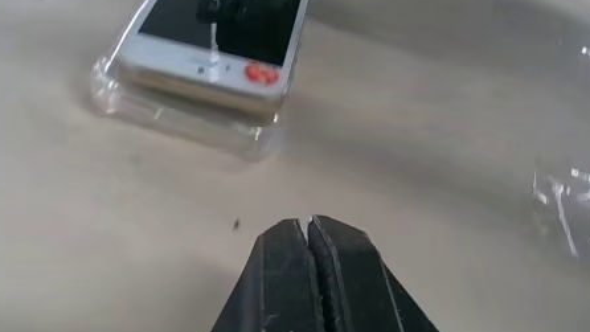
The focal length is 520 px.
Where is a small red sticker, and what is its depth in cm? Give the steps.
Location: (261, 74)
Edge pixels: (245, 68), (279, 80)
Span in pixels = √((279 − 245)² + (80 − 68)²) = 36 px
Physical span ≈ 1.1 cm
Distance = focal length × physical span ÷ span in pixels = 520 × 1.1 ÷ 36 = 15.9 cm
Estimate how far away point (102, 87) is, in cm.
16.0
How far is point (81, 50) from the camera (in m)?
0.17
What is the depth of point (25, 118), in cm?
15.0
